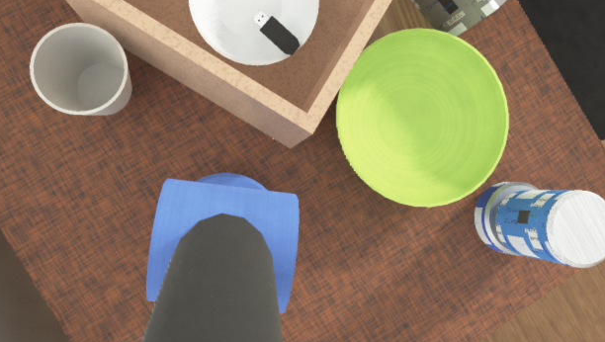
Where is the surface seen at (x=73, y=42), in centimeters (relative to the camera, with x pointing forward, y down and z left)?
(54.1, -12.5, 22.4)

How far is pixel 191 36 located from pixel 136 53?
63 mm

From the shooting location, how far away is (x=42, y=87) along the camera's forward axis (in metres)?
0.51

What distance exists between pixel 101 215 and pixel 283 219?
0.922 ft

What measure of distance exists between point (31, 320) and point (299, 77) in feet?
1.55

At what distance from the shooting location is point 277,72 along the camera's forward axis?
632mm

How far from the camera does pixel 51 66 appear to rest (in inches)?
21.20

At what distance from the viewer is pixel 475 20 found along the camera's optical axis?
57.6cm

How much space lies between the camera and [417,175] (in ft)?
2.11

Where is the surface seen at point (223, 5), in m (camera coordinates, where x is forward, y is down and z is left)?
(0.542, -0.163, 0.077)

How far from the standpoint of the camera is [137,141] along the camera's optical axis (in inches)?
24.08

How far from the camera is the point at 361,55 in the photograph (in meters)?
0.59

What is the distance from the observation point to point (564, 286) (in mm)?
1456

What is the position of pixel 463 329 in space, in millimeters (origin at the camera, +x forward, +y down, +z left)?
(655, 187, -190)

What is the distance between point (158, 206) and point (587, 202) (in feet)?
1.30

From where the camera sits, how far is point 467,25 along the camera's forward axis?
0.60 metres
